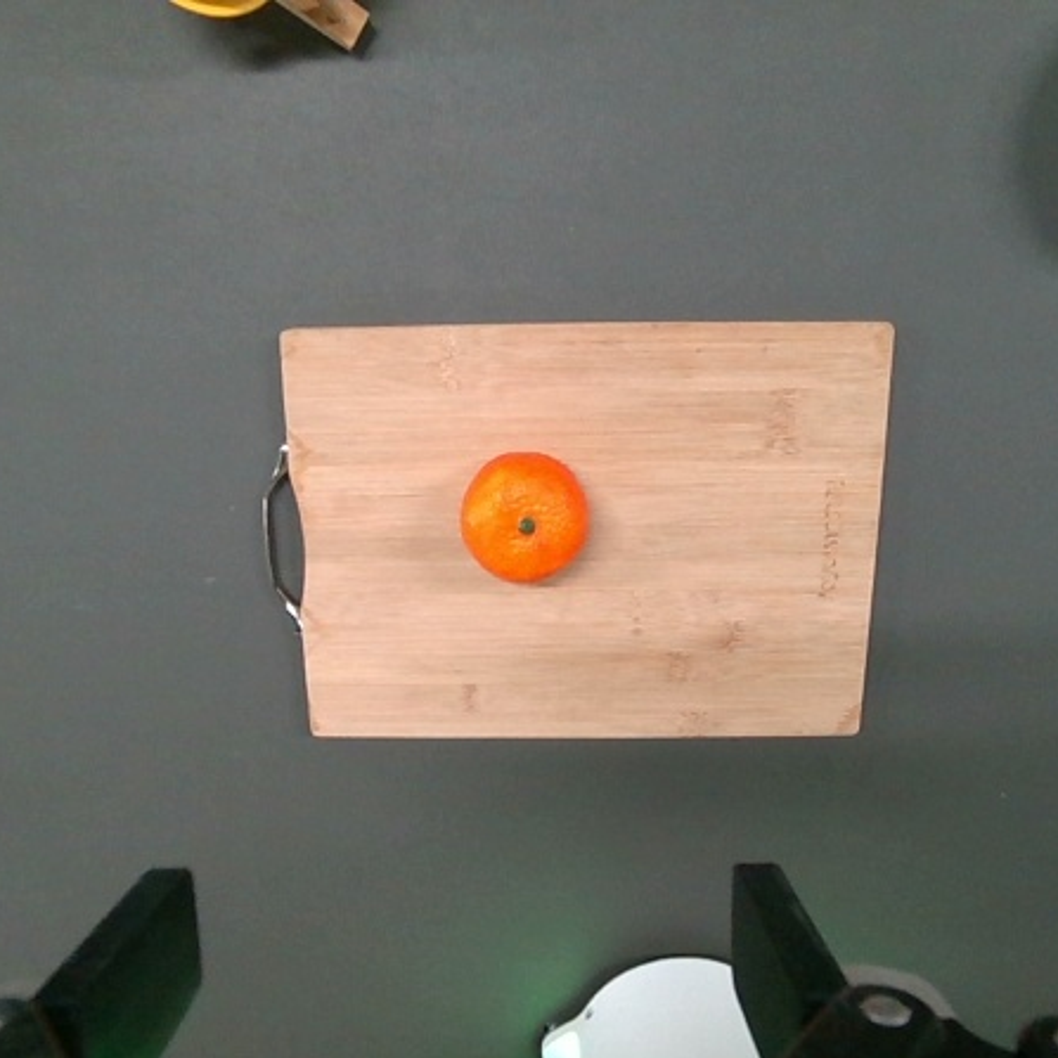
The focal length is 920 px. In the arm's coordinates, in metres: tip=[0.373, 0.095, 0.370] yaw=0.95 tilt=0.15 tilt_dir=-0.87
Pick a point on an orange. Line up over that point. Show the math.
Orange: at (526, 502)
Where the gripper would land: (527, 557)
Gap right in the picture: about 0.000 m
Gap up in the picture: about 0.029 m
Picture right, in the arm's axes = (cos(yaw), sin(yaw)) = (cos(0.95), sin(0.95)) = (0.582, 0.813)
Picture up, in the arm's axes = (-sin(yaw), cos(yaw)) = (-0.813, 0.582)
Move = gap right * picture right + gap up * picture up = 0.000 * (0.582, 0.813) + 0.029 * (-0.813, 0.582) = (-0.024, 0.017) m
Goal = tip + move = (0.373, 0.095) + (-0.024, 0.017) = (0.349, 0.112) m
Distance to move = sqrt((-0.024)^2 + 0.017^2) = 0.029 m
Lined up before moving (within 0.02 m)? 0.029 >= 0.02, so no
